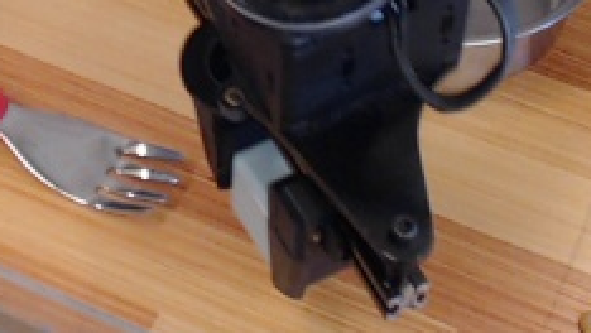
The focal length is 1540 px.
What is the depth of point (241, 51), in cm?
33.6
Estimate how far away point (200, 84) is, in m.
0.369
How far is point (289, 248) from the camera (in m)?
0.348
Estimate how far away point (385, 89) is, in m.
0.337
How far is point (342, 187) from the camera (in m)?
0.324
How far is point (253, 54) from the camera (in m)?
0.327
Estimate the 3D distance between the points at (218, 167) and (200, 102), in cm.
2.5
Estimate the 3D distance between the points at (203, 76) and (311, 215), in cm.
4.6
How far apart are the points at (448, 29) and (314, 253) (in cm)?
6.0
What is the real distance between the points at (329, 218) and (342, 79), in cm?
3.3
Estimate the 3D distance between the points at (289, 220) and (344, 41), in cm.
4.8
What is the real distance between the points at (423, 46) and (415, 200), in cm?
3.3
